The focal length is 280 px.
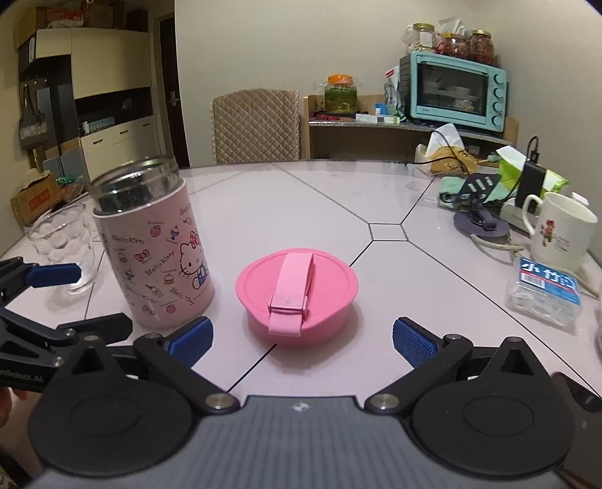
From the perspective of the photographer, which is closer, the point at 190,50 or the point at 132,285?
the point at 132,285

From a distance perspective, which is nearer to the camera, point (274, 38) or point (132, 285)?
point (132, 285)

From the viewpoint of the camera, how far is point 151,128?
2.50 metres

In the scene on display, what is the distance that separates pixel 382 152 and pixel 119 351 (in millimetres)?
1337

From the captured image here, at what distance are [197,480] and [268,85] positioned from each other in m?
1.44

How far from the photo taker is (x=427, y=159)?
525 mm

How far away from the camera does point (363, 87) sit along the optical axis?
1105mm

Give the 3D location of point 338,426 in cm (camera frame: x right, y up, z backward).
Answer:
(0.7, -3.4, -4.7)

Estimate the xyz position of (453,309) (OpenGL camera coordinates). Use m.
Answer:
(0.132, -0.048, -0.216)

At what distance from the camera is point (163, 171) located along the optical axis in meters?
0.17

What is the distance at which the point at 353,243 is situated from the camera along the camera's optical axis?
316 millimetres

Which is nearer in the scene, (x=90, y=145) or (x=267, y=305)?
(x=267, y=305)

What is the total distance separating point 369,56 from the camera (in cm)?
102.5

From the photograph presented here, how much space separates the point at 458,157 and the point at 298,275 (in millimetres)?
509

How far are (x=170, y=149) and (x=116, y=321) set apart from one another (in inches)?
128.15

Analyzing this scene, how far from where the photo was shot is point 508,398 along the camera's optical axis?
1.79 inches

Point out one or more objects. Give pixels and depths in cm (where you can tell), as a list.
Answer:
- glass [62, 245]
- jar [152, 245]: 17.6 cm
- cap [297, 293]: 17.8 cm
- bench [301, 203]: 42.0 cm

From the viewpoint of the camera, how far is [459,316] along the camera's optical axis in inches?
8.22
